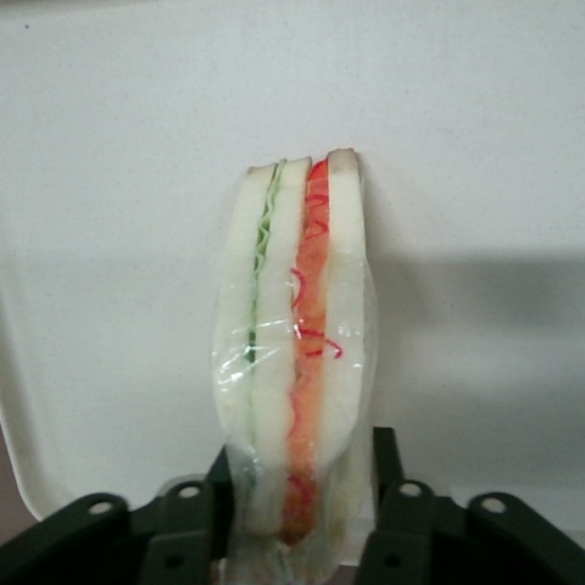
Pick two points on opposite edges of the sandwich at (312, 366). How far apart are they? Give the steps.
Physical size ~ 4.7 cm
Opposite edges: (212, 366), (374, 366)
Apparent size = 374 - 212 = 162 px
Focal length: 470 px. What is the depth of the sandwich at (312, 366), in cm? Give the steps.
Depth = focal length * physical size / apparent size = 470 * 4.7 / 162 = 13.6 cm
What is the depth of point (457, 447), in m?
0.219
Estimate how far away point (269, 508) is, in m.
0.126
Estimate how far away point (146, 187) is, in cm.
21.0
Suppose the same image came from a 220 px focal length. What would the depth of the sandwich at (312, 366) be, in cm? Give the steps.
Depth = focal length * physical size / apparent size = 220 * 4.7 / 162 = 6.4 cm
